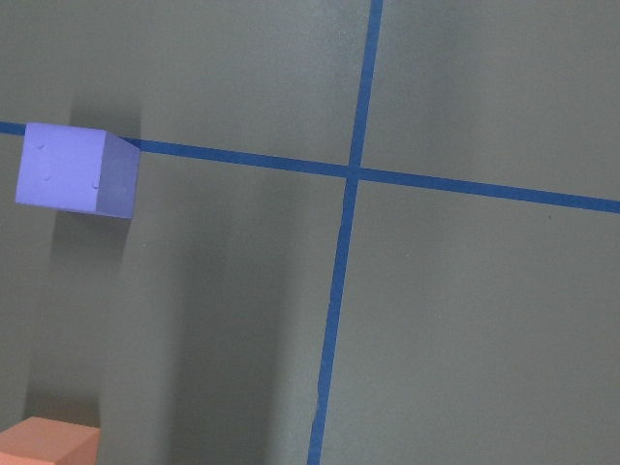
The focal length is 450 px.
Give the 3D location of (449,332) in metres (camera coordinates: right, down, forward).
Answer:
(0.114, 0.083, 0.364)

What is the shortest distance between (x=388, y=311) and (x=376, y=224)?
72 millimetres

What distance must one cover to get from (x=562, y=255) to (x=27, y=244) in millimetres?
448

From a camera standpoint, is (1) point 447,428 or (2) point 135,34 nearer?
(1) point 447,428

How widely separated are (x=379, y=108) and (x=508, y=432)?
285 mm

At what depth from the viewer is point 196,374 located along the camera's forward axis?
1.212 feet

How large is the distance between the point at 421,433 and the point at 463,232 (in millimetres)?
167

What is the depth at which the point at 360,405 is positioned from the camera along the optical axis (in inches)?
14.29

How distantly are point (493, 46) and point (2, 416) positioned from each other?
0.517 m

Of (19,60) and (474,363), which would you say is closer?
(474,363)

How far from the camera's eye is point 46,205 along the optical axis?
0.322 m

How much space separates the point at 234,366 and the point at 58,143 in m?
0.217

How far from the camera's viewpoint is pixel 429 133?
37.4 centimetres

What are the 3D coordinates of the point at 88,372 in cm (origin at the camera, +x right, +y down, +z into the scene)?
(-18.5, 11.8, 37.3)

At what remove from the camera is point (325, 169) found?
375mm

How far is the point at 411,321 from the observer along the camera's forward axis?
0.366 metres

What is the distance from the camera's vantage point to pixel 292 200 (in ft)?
1.230

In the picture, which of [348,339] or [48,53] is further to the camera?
[48,53]

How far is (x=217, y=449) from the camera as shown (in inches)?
14.38

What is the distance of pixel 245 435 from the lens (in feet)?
1.197

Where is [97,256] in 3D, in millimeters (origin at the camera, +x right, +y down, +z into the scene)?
(-180, 22, 378)
